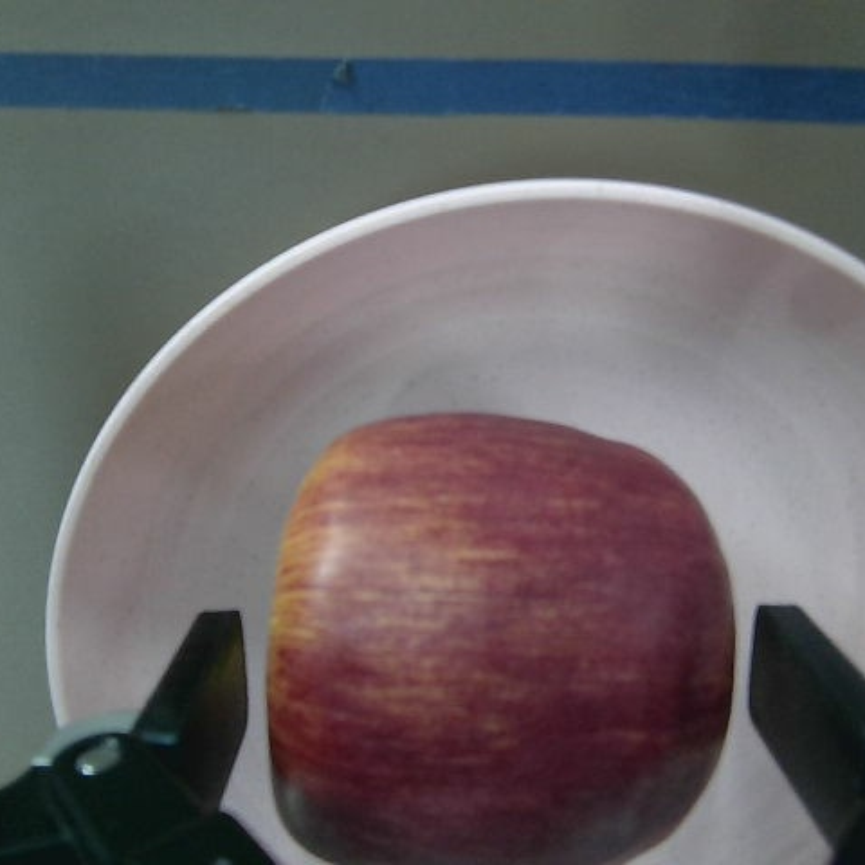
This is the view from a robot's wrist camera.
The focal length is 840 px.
Please tell me the depth of the bowl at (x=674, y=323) as seen from the camera.
A) 4.9 cm B) 16.0 cm C) 10.8 cm D) 7.3 cm
=> B
Tell me the gap between the fingertips and the apple.
A) 5.3 cm B) 8.5 cm
=> A
The bowl is the target. How far do I shift sideways and vertically to align?
A) left by 3.4 cm; down by 5.7 cm B) right by 3.4 cm; up by 5.7 cm C) left by 3.4 cm; up by 5.7 cm D) right by 3.4 cm; down by 5.7 cm
=> B
